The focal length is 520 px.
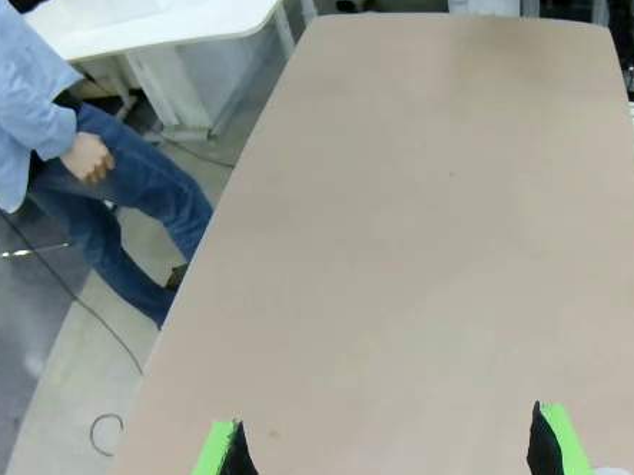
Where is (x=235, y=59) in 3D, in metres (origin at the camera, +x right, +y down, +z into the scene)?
(-0.410, -0.894, 2.481)

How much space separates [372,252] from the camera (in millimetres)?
647

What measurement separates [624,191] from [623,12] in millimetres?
2097

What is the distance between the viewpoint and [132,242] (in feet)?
6.900

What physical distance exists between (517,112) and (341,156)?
282 millimetres

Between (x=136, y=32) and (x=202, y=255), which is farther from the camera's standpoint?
(x=136, y=32)

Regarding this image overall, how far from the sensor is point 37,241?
2.276 metres

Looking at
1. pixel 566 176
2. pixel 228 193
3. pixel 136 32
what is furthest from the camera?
pixel 136 32

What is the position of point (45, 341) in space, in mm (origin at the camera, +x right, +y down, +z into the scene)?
(-1119, 409, 1899)

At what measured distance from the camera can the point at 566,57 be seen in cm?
80.6

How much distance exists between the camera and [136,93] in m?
2.838

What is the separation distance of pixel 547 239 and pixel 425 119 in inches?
11.08

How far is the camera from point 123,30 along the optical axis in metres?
1.289

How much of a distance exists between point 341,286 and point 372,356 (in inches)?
4.03

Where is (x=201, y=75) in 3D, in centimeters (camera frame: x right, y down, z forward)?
(-52.5, -73.8, 224.0)

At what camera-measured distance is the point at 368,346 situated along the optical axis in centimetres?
56.9

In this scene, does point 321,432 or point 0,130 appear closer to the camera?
point 321,432

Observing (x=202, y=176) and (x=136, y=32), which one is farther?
(x=202, y=176)

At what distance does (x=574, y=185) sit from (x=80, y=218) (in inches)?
43.32

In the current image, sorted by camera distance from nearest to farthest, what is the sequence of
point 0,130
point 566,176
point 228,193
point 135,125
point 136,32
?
point 566,176 < point 228,193 < point 0,130 < point 136,32 < point 135,125

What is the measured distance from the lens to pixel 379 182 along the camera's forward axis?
2.347ft

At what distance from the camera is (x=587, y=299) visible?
538mm

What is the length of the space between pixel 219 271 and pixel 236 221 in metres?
0.085
